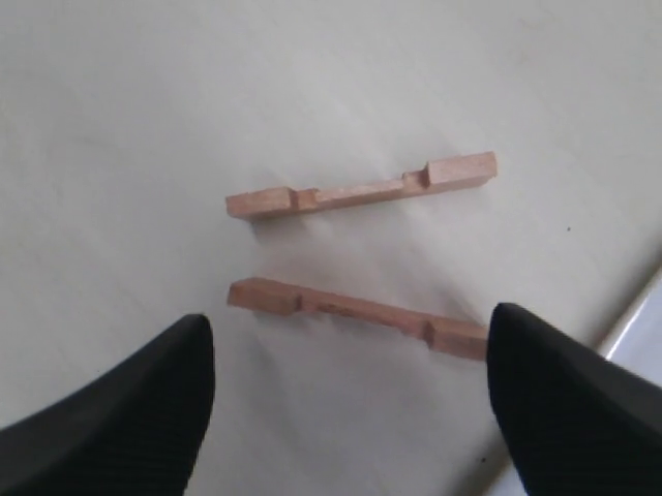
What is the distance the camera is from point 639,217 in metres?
0.158

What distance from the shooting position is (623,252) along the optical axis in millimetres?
158

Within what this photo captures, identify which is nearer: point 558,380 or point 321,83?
point 558,380

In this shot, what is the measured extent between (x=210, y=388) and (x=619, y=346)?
118 mm

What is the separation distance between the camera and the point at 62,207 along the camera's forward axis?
0.172 metres

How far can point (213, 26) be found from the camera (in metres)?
0.170

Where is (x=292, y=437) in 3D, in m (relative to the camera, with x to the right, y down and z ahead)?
(-0.012, 0.067, 0.163)

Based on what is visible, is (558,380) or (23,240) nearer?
(558,380)

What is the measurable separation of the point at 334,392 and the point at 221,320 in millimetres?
43

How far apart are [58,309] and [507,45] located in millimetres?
169

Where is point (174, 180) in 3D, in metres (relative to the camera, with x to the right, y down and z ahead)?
(-0.052, -0.016, 0.169)

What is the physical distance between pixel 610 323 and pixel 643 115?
0.214ft

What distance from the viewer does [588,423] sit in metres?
0.077

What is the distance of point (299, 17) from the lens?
16.8cm

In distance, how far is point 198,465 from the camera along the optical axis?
0.542ft

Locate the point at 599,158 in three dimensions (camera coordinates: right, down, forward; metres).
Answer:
(0.083, -0.021, 0.159)

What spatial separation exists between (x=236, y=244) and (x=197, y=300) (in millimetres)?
22

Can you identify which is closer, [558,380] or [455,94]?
[558,380]

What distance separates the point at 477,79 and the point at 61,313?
0.511 ft

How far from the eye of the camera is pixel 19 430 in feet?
0.230

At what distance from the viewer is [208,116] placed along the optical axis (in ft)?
0.556
